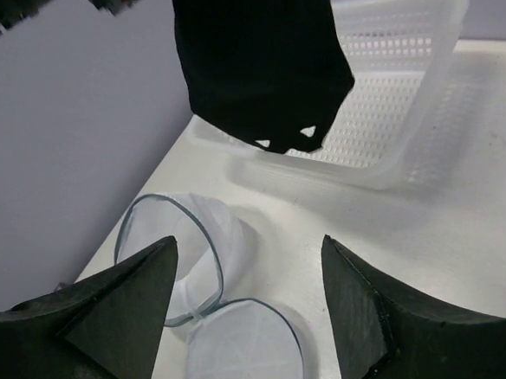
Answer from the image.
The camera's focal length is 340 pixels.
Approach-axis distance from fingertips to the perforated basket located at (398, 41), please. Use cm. Roughly 39.5 cm ahead of the tips.
